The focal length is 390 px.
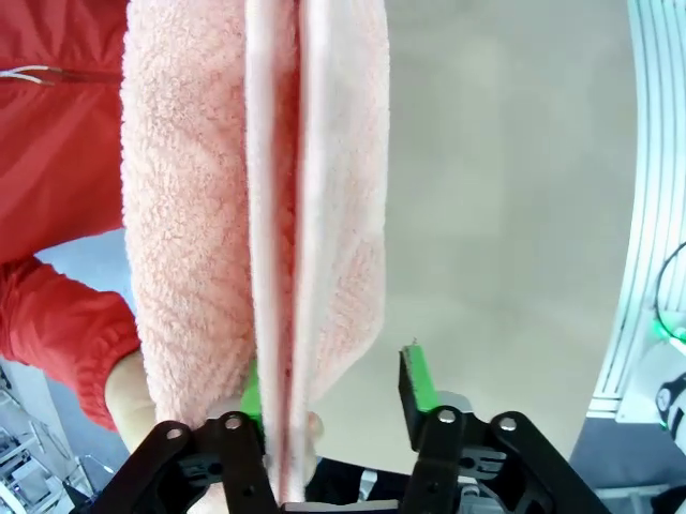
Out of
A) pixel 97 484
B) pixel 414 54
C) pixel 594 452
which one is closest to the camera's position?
pixel 414 54

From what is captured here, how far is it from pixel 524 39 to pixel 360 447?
68.6cm

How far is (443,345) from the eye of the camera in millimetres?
543

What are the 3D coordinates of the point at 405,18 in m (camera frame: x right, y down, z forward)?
(0.087, -0.333, 0.451)

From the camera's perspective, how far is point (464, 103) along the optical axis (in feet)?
1.504

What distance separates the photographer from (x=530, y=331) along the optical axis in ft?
1.637

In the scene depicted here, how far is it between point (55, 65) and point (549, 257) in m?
0.630

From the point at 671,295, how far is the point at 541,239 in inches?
14.19

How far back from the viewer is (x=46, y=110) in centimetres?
28.7

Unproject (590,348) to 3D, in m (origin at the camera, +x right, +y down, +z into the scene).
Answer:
(0.360, 0.123, 0.474)

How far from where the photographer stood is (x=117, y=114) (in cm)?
36.7

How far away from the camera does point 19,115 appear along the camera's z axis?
10.33 inches

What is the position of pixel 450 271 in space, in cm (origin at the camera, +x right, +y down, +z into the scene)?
(14.8, 1.1, 51.5)

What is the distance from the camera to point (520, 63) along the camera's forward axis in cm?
42.2

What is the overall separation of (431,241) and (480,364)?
0.646 feet

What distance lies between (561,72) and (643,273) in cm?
39.0

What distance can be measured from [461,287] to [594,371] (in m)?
0.250

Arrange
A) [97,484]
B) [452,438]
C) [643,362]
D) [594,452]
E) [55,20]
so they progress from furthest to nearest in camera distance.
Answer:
[97,484] → [594,452] → [643,362] → [55,20] → [452,438]

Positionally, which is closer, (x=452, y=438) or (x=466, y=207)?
(x=452, y=438)

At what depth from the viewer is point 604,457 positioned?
4.609 feet

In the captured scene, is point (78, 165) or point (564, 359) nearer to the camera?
point (78, 165)

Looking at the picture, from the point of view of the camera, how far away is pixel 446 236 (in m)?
0.507

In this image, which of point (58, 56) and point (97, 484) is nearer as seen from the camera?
point (58, 56)
